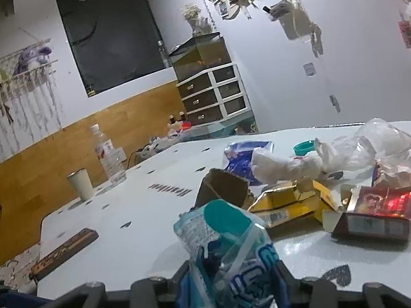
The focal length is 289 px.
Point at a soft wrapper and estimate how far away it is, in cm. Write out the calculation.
Location: (229, 275)
Opposite edges: (187, 272), (272, 269)
Size in the image = √((272 - 187)² + (272 - 269)²) = 85 px
Real size ≈ 3.7 cm
Distance = focal length × real size / size in the image = 289 × 3.7 / 85 = 12.6 cm
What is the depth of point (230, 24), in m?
1.37
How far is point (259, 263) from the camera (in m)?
0.12
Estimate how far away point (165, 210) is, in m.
0.53
